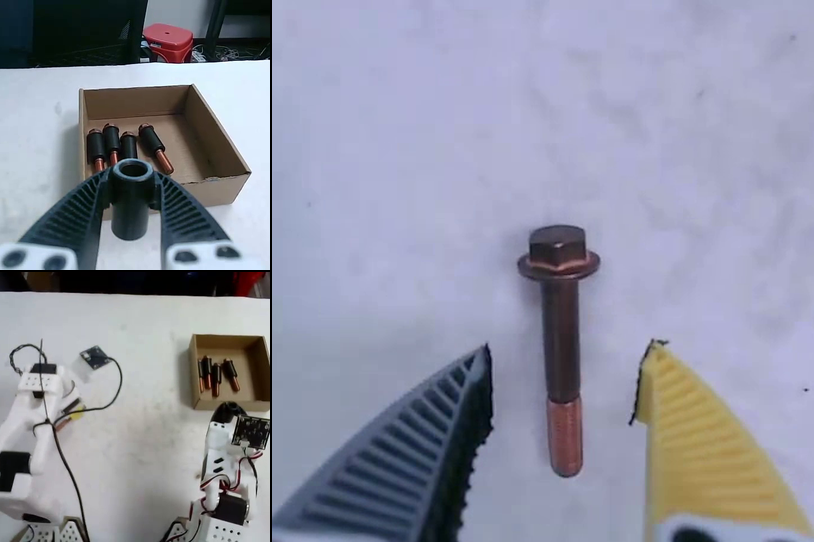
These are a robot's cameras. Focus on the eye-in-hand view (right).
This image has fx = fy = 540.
Operator: How far into the scene is the bolt at pixel [558, 349], counting from the camera in m?
Robot: 0.140
Operator: What's the distance to pixel [612, 454] from the camera position in m?
Robot: 0.164
Operator: depth check: pixel [378, 488] vs pixel [367, 123], which is farther
Robot: pixel [367, 123]
Operator: From the camera, how far is pixel [325, 329] in m?
Robot: 0.165
Operator: how far away is pixel [391, 266] from the camera in this shot
I need it in m.
Robot: 0.157
Operator: distance pixel [378, 488] and the bolt at pixel [558, 349]
I need it in m.
Robot: 0.065
Operator: Which has the larger distance to the camera, pixel [407, 337] or pixel [708, 186]?
Robot: pixel [407, 337]
